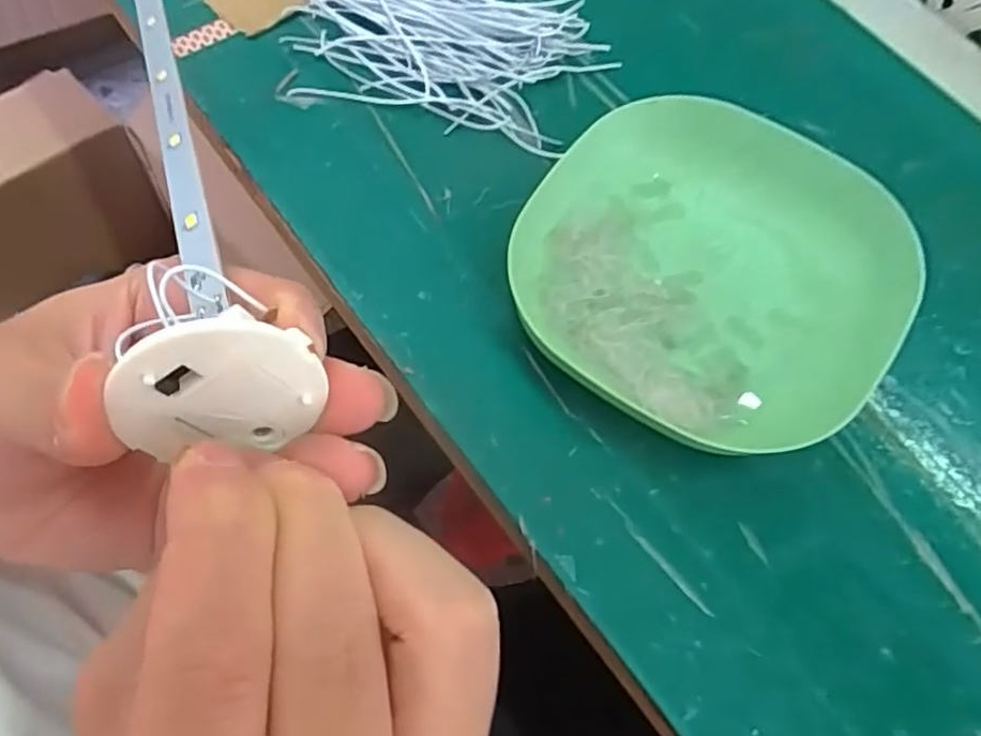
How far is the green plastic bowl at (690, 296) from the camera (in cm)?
27.3
